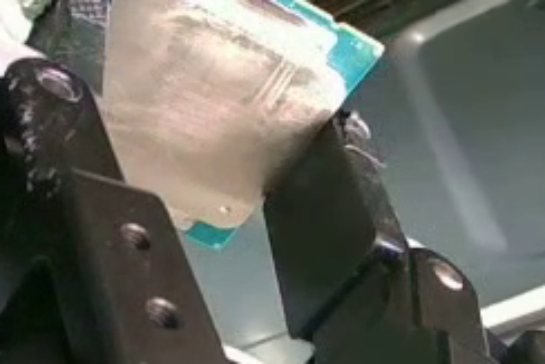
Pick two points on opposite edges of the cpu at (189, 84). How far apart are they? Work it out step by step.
Actual size: about 3.8 cm
Endpoints: (105, 36), (299, 147)
Apparent size = sqrt((299 - 105)^2 + (147 - 36)^2) = 224 px
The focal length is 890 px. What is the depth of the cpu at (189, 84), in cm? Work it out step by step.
Distance = focal length * actual size / apparent size = 890 * 3.8 / 224 = 15.1 cm
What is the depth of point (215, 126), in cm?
14.8
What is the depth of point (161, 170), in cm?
15.2
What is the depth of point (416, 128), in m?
0.291
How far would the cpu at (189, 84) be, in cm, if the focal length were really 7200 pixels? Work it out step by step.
Distance = focal length * actual size / apparent size = 7200 * 3.8 / 224 = 122.1 cm
